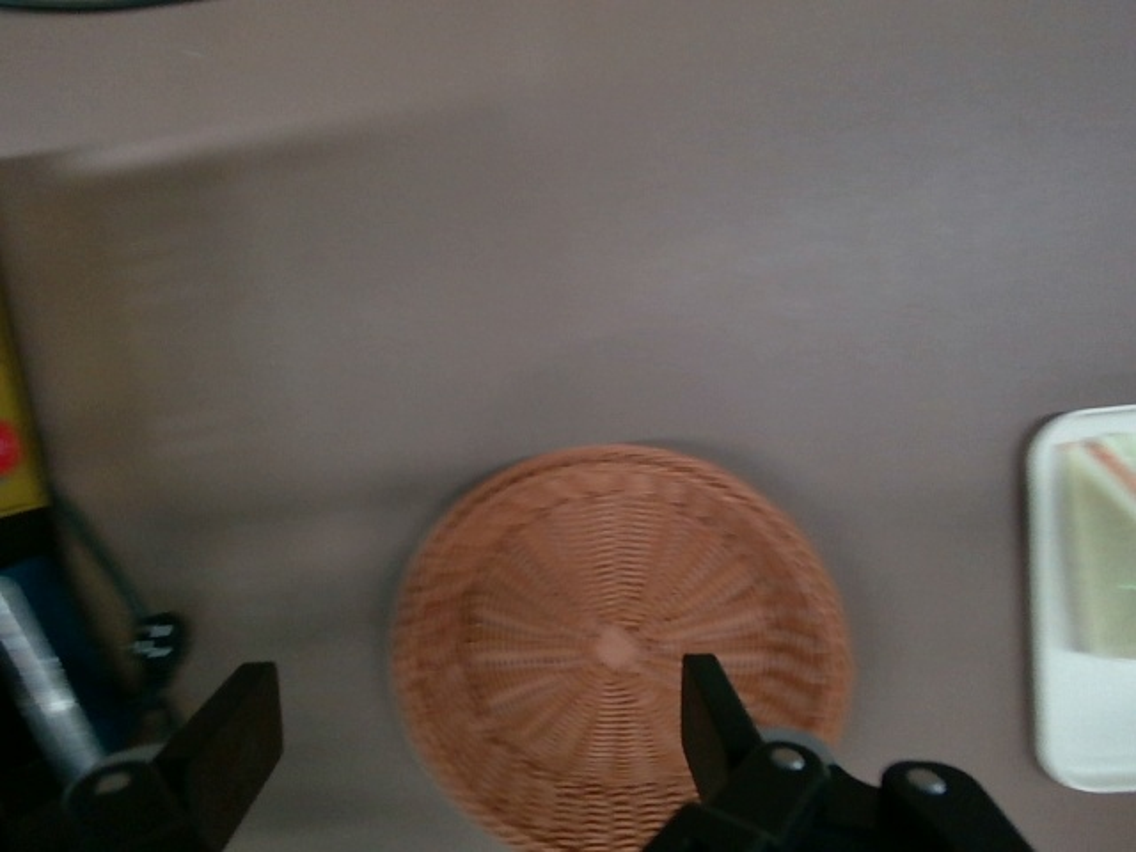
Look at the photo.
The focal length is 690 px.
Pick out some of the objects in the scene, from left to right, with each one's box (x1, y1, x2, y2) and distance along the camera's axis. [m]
round wicker basket: [394, 446, 852, 852], 0.491 m
white plastic tray: [1028, 405, 1136, 792], 0.471 m
green sponge: [1065, 435, 1136, 659], 0.449 m

